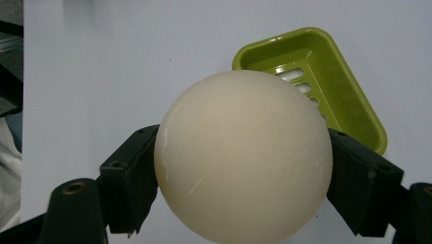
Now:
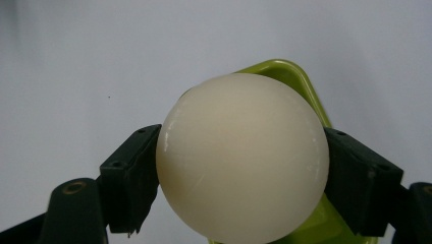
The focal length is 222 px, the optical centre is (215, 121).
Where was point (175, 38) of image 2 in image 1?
[223, 18]
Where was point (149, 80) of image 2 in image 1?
[202, 48]
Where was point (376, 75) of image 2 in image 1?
[381, 49]
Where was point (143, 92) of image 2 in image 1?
[197, 56]
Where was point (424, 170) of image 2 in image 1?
[419, 116]
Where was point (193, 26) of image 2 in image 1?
[237, 11]
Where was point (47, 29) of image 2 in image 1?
[117, 9]
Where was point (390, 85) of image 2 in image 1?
[392, 56]
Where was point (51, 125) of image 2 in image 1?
[120, 79]
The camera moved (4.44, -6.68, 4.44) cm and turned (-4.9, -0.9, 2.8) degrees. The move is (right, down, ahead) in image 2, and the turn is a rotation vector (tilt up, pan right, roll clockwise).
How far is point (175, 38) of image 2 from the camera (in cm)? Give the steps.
In image 1: (223, 18)
Lens distortion: small
Without the rotation = (223, 18) rotated by (4.9, 0.9, -2.8) degrees = (221, -7)
Shift in x = 221 - 175 = 46 px
Pixels from centre = 221 - 215 = 6 px
Depth = (focal length × move right - pixels from centre × move ahead) / shift = (222 × 4.44 - 6 × 4.44) / 46 = (985.68 - 26.64) / 46 = 959.04 / 46 = 20.8 cm
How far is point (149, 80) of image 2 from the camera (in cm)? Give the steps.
In image 1: (202, 48)
Lens distortion: small
Without the rotation = (202, 48) rotated by (4.9, 0.9, -2.8) degrees = (201, 27)
Shift in y = 27 - 80 = -53 px
Pixels from centre = 27 - 121 = -94 px
Depth = (focal length × move down - pixels from centre × move ahead) / shift = (222 × (-6.68) - (-94) × 4.44) / (-53) = (-1482.96 - (-417.36)) / (-53) = -1065.6 / (-53) = 20.1 cm
